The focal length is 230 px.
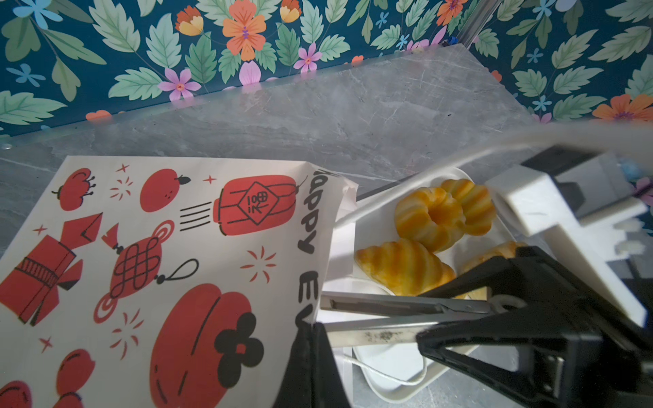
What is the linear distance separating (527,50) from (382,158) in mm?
480

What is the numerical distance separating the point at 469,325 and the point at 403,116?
15.51 inches

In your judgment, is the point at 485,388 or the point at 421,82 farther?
the point at 421,82

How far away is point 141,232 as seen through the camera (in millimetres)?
181

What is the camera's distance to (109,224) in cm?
19.2

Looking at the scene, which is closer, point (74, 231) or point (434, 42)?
point (74, 231)

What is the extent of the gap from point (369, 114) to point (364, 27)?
17.8 cm

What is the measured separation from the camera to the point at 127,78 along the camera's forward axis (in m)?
0.343

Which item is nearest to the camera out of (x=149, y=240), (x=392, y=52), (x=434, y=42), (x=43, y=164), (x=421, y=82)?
(x=149, y=240)

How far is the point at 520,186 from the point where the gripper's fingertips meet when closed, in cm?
12.9

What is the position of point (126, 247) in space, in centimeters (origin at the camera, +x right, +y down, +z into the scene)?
(-14.6, 2.9, 17.8)

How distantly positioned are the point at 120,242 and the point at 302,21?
41.7 centimetres

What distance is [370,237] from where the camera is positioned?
331mm

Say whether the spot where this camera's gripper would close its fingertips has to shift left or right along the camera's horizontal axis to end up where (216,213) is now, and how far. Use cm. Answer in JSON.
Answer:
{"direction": "left", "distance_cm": 7.3}

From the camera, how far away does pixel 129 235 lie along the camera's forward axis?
0.183 metres

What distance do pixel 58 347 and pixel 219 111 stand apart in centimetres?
33.5

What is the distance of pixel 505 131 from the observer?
47.9 centimetres

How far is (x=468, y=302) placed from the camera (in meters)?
0.167

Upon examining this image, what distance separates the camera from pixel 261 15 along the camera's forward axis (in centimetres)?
36.0

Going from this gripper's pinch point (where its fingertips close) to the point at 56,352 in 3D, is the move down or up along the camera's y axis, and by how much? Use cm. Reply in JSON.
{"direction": "down", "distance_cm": 4.0}

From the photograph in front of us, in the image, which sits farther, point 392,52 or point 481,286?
point 392,52

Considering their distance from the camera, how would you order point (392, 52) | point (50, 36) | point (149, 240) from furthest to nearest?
point (392, 52) > point (50, 36) > point (149, 240)

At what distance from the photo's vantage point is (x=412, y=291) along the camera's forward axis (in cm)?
26.6

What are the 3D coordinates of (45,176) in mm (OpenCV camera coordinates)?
(-355, -38, 301)

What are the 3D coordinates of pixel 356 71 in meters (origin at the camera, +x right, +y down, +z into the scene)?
(0.091, -0.268, 0.482)

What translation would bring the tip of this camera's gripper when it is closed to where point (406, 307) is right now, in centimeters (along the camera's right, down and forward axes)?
(6.9, 1.9, 7.4)

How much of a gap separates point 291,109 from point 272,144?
8.4 cm
